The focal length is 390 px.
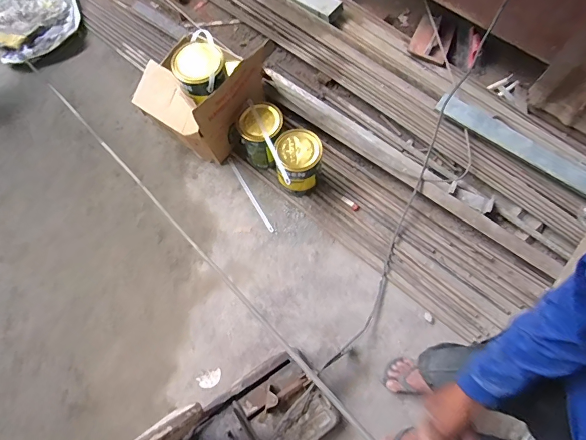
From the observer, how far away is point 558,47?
137.7cm

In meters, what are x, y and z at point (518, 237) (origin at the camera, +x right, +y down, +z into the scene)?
(0.790, 0.061, 1.380)

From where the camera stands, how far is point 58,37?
1.842 metres

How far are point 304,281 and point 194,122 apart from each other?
0.671 meters

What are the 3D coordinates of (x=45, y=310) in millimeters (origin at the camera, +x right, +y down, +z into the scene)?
(-869, 319, 1382)

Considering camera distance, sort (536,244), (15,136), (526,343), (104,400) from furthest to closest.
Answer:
(15,136)
(536,244)
(104,400)
(526,343)

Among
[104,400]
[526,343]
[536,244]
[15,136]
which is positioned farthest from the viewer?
[15,136]

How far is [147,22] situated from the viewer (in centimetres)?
188.8

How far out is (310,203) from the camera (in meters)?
1.509

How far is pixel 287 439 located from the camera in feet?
3.868

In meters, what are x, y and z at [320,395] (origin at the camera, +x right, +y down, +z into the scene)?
(0.085, 0.547, 1.229)

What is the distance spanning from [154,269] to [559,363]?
1.274 m

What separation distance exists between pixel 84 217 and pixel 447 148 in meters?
1.417

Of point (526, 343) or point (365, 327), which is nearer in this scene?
point (526, 343)

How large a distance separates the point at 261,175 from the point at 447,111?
76.6 centimetres

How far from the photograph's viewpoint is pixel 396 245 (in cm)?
145.1

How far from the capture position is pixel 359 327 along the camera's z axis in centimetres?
136.6

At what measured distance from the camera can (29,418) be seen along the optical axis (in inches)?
49.45

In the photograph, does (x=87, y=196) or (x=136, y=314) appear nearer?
(x=136, y=314)

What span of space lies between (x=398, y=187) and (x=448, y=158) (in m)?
0.234

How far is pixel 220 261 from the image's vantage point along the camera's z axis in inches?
57.27

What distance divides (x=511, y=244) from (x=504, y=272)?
109mm

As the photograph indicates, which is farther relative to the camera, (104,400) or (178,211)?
(178,211)
